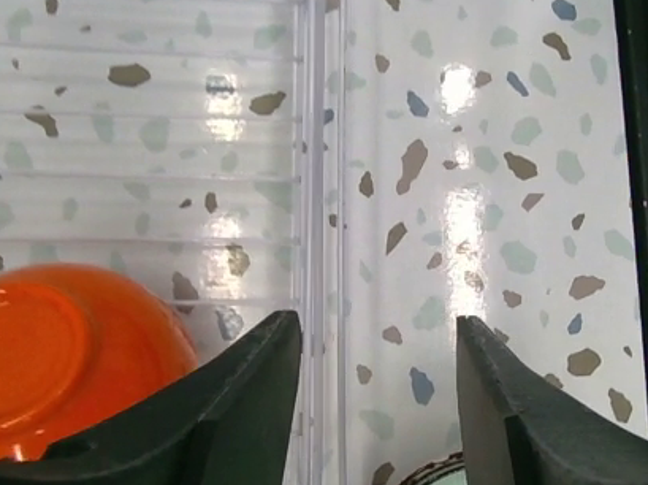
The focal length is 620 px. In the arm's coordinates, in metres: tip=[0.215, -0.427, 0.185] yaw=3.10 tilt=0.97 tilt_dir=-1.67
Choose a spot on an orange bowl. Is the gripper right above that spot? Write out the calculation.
Orange bowl: pixel (43, 351)
Spot straight below the gripper: (360, 315)
Offset right in the image: about -0.110 m
Offset up in the image: about -0.012 m
Image right, in the arm's axes = (cos(yaw), sin(yaw)) = (cos(3.10), sin(3.10)) = (-0.999, 0.042)
Image up, in the arm's axes = (-sin(yaw), cos(yaw)) = (-0.042, -0.999)
Move = offset right * image right + offset up * image up = -0.110 * (-0.999, 0.042) + (-0.012) * (-0.042, -0.999) = (0.110, 0.007) m
Target = tip + move = (0.215, -0.427) + (0.110, 0.007) = (0.325, -0.420) m
Length of the move = sqrt(0.110^2 + 0.007^2) = 0.110 m
Lined up (within 0.02 m)? 0.110 >= 0.02, so no
